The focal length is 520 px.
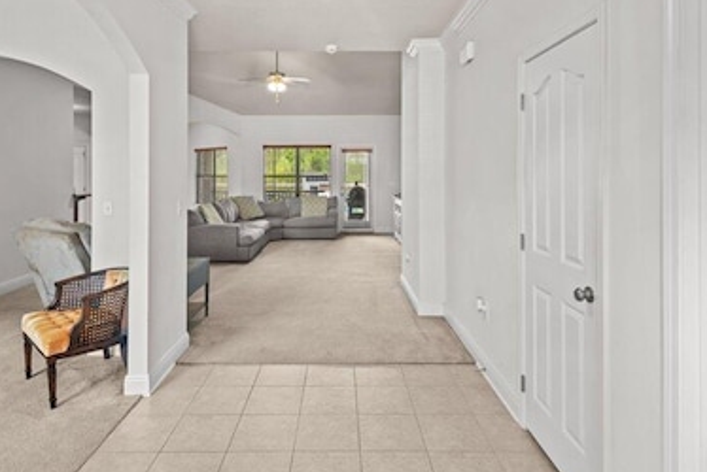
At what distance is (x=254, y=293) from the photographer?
236 inches

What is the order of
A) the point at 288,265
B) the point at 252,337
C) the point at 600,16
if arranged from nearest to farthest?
1. the point at 600,16
2. the point at 252,337
3. the point at 288,265

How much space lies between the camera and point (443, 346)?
4234 millimetres

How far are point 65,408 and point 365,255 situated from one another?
5.82 meters

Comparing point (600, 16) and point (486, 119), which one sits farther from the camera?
point (486, 119)

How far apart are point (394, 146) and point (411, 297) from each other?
6.44 meters

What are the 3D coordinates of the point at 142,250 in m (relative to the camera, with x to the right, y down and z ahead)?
(-1.31, 0.07, 3.23)

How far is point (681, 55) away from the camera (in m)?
1.46

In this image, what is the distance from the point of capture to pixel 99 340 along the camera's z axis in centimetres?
331

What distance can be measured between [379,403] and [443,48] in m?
3.24

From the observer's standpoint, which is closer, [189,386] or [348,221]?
[189,386]

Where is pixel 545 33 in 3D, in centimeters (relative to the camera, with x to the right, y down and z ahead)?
(90, -96, 237)

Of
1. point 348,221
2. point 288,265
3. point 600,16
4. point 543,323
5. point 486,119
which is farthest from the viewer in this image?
point 348,221

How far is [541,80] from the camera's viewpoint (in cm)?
248

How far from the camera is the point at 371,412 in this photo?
313cm

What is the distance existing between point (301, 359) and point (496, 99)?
229 cm

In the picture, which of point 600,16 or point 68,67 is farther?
point 68,67

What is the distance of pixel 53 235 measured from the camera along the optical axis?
3942 mm

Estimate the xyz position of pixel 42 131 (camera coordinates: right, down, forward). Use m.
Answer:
(-3.75, -1.28, 6.07)

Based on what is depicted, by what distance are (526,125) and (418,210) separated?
2521mm

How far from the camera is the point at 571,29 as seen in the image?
2077 mm

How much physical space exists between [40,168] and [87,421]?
4.29m

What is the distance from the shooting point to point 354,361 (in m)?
3.91
